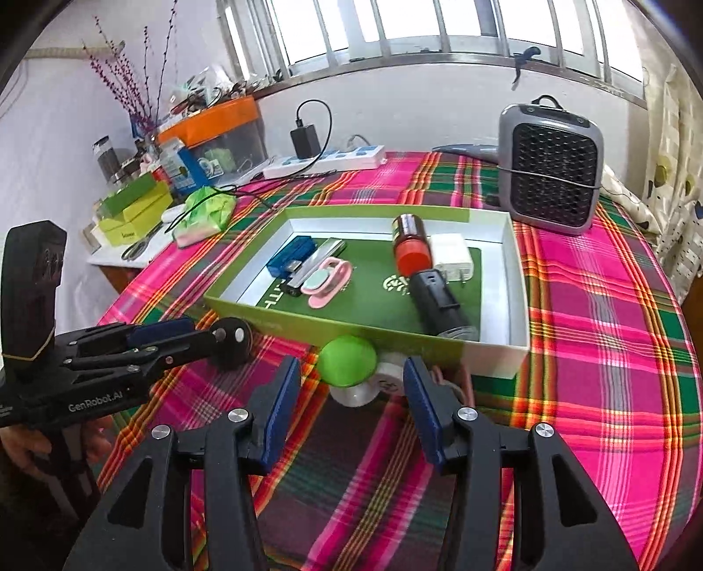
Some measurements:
Are the camera and point (199, 410) separated by more than 5 inches? Yes or no?
Answer: yes
Find the real distance, not the image one, between point (199, 410) and point (272, 241). Answer in inches. Round it. Number only.
Answer: 7
From where this photo was taken, how far away is point (272, 241) (inches)? Round it. Number only.
Answer: 11
What's the z-distance of point (442, 310) from the camera (inches)? Round it. Number only.
Answer: 6
distance from camera to point (273, 213) (inches)? Round it. Number only.
Answer: 15
